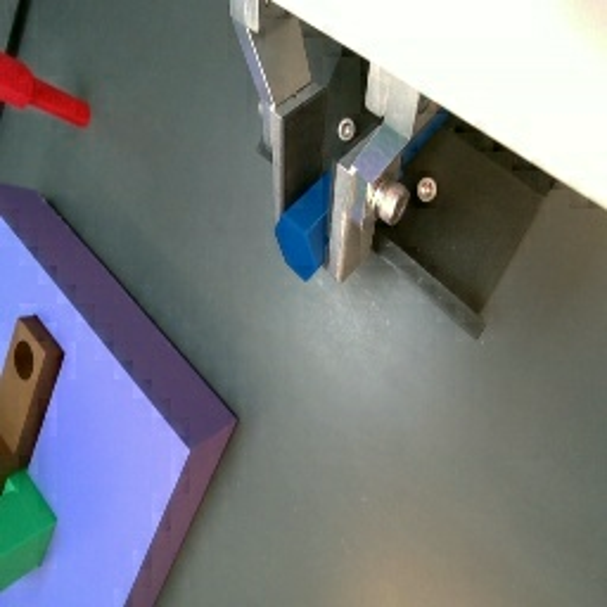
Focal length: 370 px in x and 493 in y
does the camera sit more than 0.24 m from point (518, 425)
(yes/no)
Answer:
no
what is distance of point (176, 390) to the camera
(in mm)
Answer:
~226 mm
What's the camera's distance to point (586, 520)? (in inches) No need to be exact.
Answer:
~7 in
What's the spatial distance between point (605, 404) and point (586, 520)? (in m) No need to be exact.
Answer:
~0.04 m
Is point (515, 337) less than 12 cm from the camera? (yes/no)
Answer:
no
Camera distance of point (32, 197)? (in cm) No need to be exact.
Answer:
~29 cm
